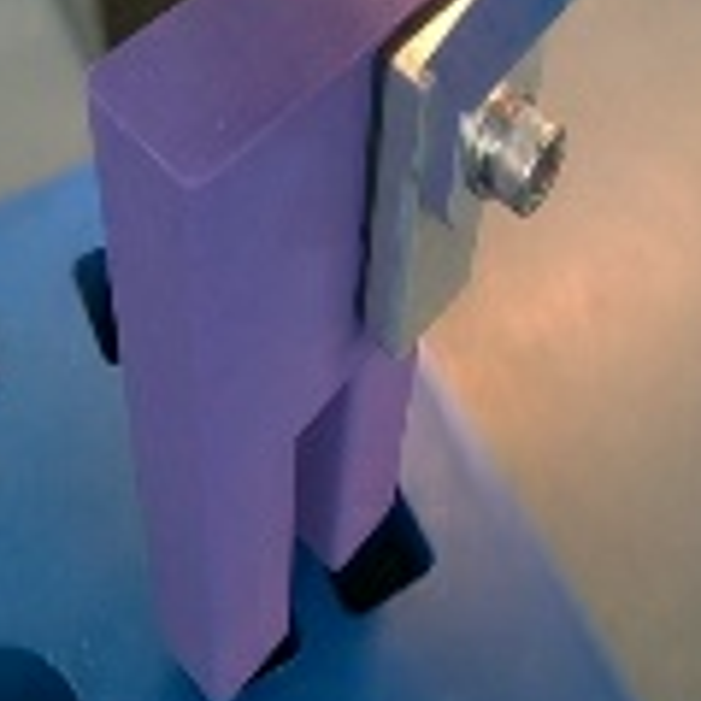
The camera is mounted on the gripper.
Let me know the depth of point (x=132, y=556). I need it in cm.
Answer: 20.2 cm.
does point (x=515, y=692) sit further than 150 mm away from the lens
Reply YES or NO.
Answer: YES.
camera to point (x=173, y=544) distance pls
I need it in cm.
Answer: 15.6 cm.
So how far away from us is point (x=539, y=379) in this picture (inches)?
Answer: 11.7 in.
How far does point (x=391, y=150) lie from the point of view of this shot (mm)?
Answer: 126 mm.
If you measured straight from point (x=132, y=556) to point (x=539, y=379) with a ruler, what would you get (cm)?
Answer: 14.6 cm.
